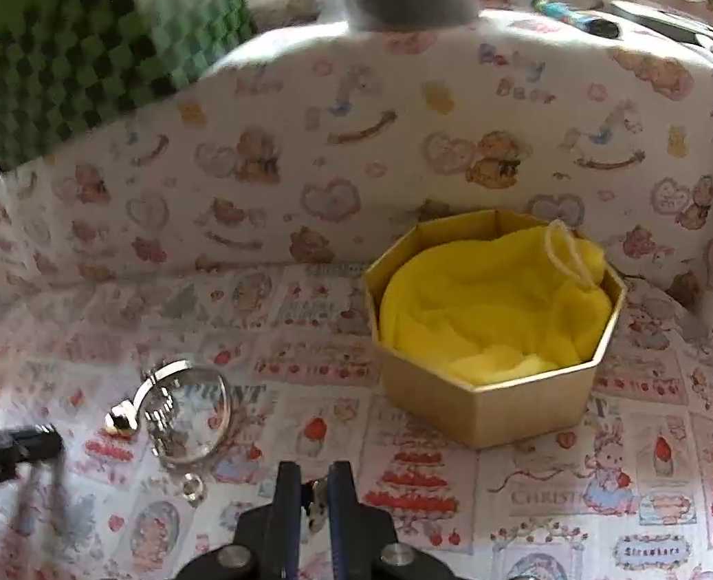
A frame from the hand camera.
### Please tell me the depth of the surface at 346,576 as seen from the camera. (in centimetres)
Somewhere near 6.3 cm.

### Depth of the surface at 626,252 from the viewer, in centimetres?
The depth is 22.8 cm.

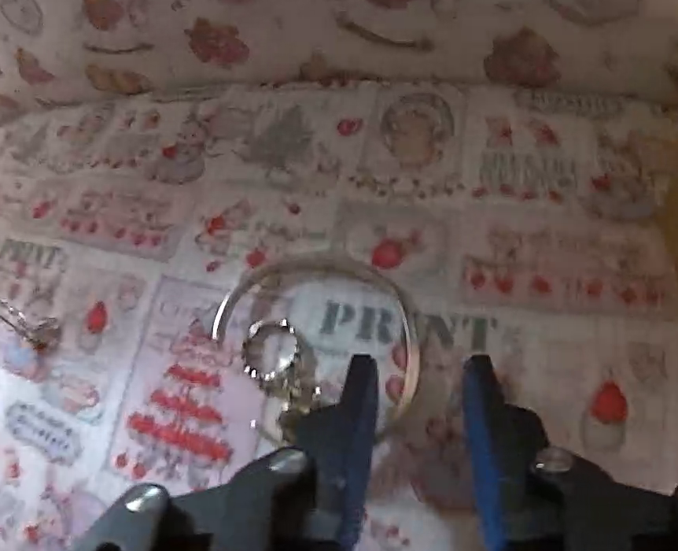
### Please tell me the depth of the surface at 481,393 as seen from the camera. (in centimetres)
Somewhere near 9.9 cm.

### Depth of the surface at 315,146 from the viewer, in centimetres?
The depth is 18.2 cm.

